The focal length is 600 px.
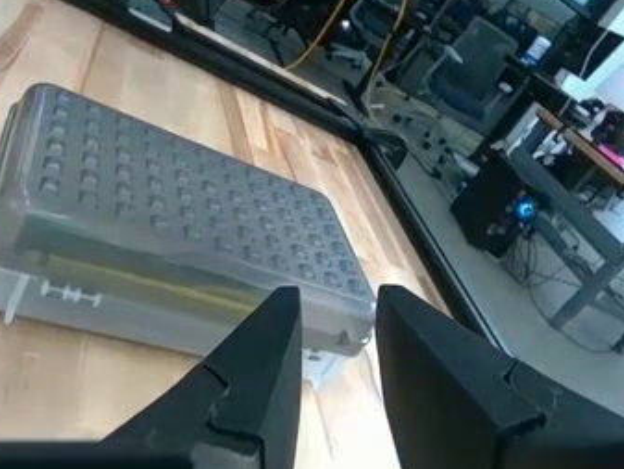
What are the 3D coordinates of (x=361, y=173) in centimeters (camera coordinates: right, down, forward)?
(5.9, -7.4, 72.8)

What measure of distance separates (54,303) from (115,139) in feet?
0.32

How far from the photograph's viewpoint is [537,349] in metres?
2.77

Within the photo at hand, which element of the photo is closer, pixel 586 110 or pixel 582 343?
pixel 582 343

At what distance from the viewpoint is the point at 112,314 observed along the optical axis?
0.28 m

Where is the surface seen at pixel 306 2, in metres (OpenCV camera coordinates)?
(-0.037, -1.468, 3.774)

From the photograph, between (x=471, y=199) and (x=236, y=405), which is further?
(x=471, y=199)

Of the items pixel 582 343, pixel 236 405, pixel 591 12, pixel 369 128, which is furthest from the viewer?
pixel 591 12

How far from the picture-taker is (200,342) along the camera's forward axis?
306mm

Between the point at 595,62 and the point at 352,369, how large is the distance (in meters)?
4.09

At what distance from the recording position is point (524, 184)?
11.148ft

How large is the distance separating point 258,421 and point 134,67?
1.925 ft

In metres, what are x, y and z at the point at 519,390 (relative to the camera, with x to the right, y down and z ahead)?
(0.024, 0.018, 0.070)

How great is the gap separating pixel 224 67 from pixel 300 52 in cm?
343.5

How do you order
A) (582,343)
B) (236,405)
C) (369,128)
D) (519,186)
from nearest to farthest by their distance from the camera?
(236,405)
(369,128)
(582,343)
(519,186)

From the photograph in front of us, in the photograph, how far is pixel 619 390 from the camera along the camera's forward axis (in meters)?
2.85

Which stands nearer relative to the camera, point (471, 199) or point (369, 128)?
point (369, 128)

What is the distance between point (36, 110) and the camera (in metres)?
0.30

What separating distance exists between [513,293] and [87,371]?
316.5 centimetres

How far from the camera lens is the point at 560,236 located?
345.5 cm

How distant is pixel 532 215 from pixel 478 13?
1662mm

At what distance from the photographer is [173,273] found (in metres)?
0.28

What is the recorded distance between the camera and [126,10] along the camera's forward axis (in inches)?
25.60
